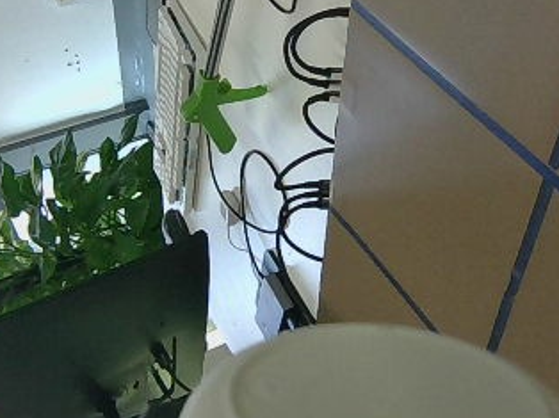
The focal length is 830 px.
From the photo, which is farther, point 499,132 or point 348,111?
point 348,111

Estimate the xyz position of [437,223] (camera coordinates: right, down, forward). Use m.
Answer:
(0.129, 0.011, 0.679)

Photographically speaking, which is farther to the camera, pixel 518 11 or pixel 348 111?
pixel 348 111

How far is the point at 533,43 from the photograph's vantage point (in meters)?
0.506

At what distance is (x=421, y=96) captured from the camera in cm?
63.6

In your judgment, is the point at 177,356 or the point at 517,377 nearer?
the point at 517,377

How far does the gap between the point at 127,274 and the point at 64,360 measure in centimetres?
14.4

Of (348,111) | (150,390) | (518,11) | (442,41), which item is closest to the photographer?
(518,11)

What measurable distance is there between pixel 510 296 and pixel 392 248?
0.511 ft

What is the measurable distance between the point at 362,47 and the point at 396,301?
0.817 feet

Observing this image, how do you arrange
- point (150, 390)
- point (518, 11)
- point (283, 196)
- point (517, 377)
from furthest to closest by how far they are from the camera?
point (150, 390)
point (283, 196)
point (518, 11)
point (517, 377)

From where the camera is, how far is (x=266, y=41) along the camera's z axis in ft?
3.333

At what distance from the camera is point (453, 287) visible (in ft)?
2.263

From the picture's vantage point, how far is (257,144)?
1.159m

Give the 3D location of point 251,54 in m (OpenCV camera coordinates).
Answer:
(-0.036, -0.202, 1.069)

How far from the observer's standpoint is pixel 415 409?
11.9 cm

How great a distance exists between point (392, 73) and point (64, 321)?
21.33 inches

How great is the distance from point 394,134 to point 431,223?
0.262 feet

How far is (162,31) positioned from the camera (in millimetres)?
1291

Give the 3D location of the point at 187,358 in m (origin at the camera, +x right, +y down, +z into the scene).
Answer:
(-0.130, 0.211, 1.203)

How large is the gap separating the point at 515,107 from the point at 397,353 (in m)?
0.441

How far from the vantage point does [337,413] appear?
118 mm

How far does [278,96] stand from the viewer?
1.038 m
